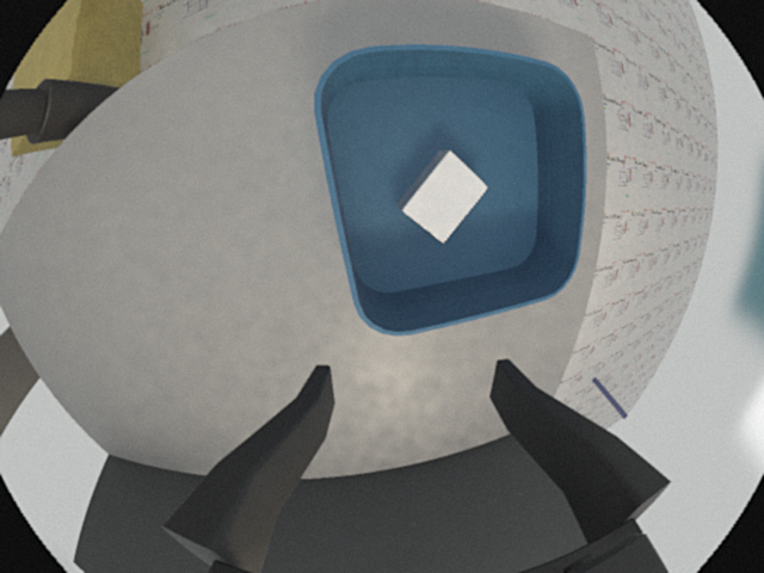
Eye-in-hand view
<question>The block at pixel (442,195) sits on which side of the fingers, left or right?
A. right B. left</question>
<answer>A.</answer>
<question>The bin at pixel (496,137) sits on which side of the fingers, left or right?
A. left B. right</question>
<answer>B.</answer>
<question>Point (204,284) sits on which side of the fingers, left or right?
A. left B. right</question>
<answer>A.</answer>
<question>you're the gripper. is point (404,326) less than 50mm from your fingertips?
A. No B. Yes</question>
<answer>A.</answer>
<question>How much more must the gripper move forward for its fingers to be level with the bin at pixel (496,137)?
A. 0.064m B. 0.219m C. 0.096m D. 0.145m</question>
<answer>D.</answer>
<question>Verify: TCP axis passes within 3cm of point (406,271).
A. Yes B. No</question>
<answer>A.</answer>
